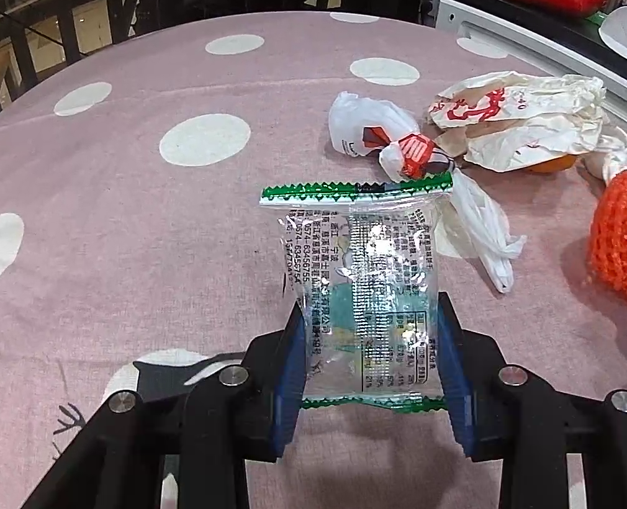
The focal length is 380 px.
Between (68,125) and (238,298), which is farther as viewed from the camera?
(68,125)

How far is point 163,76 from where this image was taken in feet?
1.112

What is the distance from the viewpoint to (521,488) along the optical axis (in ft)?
0.154

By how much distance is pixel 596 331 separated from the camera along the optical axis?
0.524 feet

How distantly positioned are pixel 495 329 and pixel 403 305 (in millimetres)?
91

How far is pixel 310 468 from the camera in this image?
132 mm

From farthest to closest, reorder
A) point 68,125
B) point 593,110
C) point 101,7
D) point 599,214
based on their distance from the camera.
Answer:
point 101,7, point 68,125, point 593,110, point 599,214

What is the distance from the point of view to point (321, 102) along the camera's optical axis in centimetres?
29.9

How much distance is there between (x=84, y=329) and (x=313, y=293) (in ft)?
0.441

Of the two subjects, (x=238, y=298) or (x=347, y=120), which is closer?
(x=238, y=298)

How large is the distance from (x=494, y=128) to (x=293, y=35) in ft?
1.016

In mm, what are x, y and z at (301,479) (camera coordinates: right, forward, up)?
(-8, 129, -87)

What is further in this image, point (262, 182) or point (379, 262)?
point (262, 182)

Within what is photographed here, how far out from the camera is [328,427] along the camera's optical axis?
14.3 centimetres

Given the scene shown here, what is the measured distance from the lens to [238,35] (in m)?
0.410

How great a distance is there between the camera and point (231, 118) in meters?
0.282

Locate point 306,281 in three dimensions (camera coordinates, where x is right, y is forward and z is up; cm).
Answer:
(-0.2, 11.0, -0.8)

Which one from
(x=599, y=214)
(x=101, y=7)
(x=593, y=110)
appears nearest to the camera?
(x=599, y=214)

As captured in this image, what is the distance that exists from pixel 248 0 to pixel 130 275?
1122mm

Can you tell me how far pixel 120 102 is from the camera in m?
0.309

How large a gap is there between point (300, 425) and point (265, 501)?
3.6 cm

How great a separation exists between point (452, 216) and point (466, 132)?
62 mm

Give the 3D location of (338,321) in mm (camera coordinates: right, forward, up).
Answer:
(7, 107, -19)
